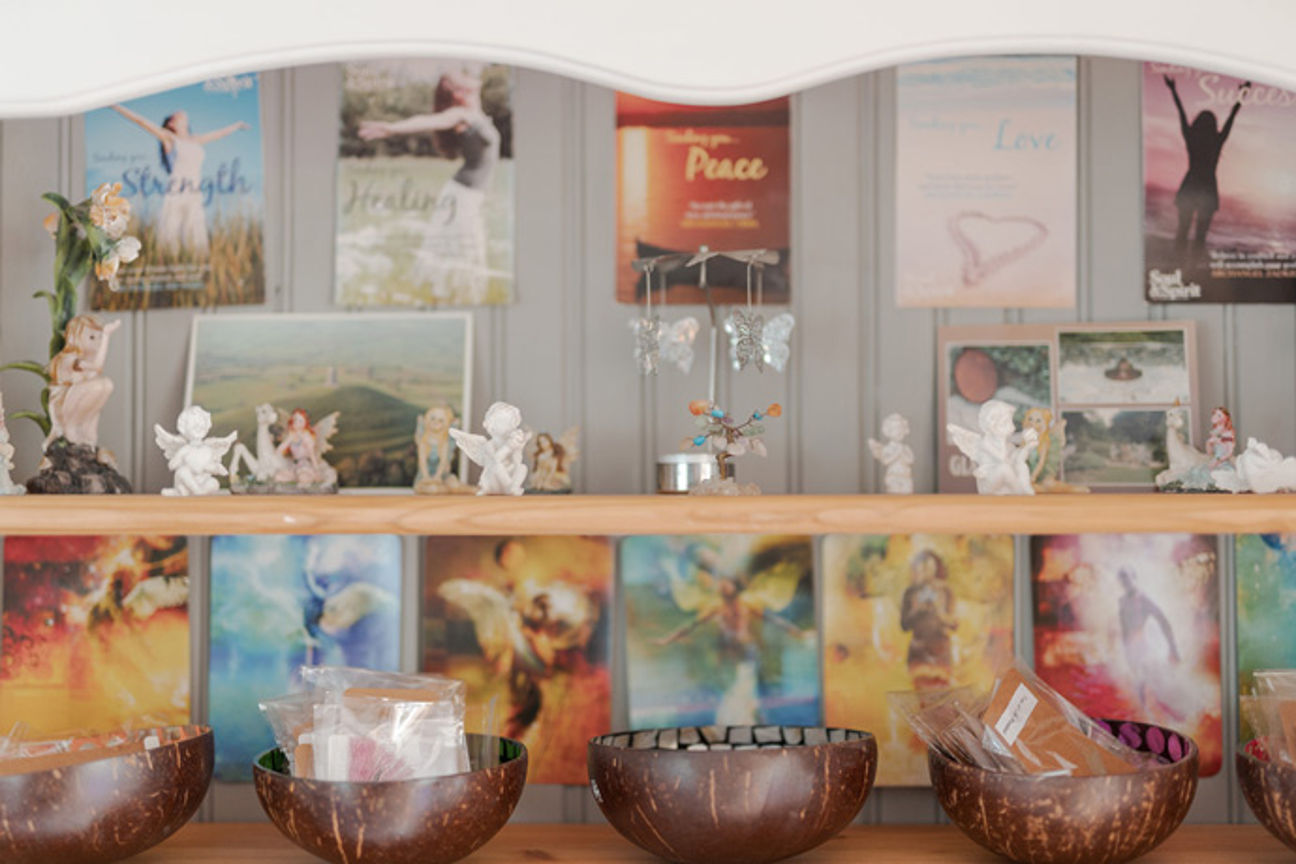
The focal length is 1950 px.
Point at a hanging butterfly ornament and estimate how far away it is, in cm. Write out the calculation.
Location: (756, 325)
Edge pixels: (752, 250), (761, 370)
Span in pixels = sqrt((761 - 752)^2 + (370 - 250)^2) = 120 px
True span ≈ 5.9 cm
Depth = focal length * true span / span in pixels = 1950 * 5.9 / 120 = 95.9 cm
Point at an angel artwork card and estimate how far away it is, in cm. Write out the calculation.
Location: (526, 639)
Edge pixels: (483, 538), (585, 782)
Span in pixels = sqrt((585 - 483)^2 + (782 - 538)^2) = 264 px
True span ≈ 13.7 cm
Depth = focal length * true span / span in pixels = 1950 * 13.7 / 264 = 101.2 cm
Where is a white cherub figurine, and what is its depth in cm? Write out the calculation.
Location: (998, 451)
Edge pixels: (981, 406), (1015, 494)
Span in pixels = sqrt((1015 - 981)^2 + (494 - 406)^2) = 94 px
True span ≈ 4.4 cm
Depth = focal length * true span / span in pixels = 1950 * 4.4 / 94 = 91.3 cm
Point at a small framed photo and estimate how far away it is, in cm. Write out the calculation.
Location: (335, 380)
Edge pixels: (188, 369), (470, 391)
Span in pixels = sqrt((470 - 188)^2 + (391 - 369)^2) = 283 px
True span ≈ 14.7 cm
Depth = focal length * true span / span in pixels = 1950 * 14.7 / 283 = 101.3 cm
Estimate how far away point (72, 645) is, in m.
1.01
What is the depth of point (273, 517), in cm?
88.0
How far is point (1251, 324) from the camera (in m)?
1.00
